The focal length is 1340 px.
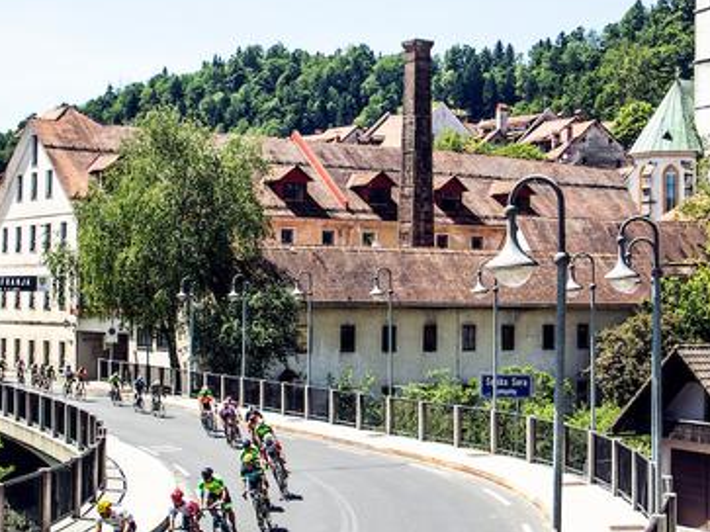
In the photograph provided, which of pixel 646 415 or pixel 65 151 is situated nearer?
pixel 646 415

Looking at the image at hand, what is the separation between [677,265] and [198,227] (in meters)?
28.1

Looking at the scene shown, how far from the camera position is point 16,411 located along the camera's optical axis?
141ft

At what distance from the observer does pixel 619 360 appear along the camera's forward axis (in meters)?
55.7

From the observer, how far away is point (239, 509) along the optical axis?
2769 centimetres

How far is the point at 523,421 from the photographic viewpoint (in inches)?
1366

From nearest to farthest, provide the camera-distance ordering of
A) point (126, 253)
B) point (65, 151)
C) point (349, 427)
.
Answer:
1. point (349, 427)
2. point (126, 253)
3. point (65, 151)

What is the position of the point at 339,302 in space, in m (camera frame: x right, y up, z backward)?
(-0.67, -1.56, -58.19)

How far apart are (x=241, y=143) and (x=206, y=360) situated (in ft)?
35.5

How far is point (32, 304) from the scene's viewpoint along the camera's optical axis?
72.5 m

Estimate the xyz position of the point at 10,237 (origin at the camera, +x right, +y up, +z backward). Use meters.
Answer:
(-19.31, 1.61, -76.01)

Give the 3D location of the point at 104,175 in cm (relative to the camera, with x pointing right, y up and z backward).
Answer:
(-1150, 419, -6197)

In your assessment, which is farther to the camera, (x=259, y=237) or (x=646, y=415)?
(x=259, y=237)

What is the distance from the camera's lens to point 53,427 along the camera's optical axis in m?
38.7

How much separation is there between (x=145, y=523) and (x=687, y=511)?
16795 mm

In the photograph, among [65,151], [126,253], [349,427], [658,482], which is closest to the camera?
[658,482]

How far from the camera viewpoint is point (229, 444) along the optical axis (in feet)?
122

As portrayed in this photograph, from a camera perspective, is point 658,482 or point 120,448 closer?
point 658,482

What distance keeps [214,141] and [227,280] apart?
8349 millimetres

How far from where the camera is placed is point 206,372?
52.6m

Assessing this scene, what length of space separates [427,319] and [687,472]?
26077 millimetres

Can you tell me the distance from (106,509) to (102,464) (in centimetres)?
866

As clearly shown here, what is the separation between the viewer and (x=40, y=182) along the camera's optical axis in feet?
237
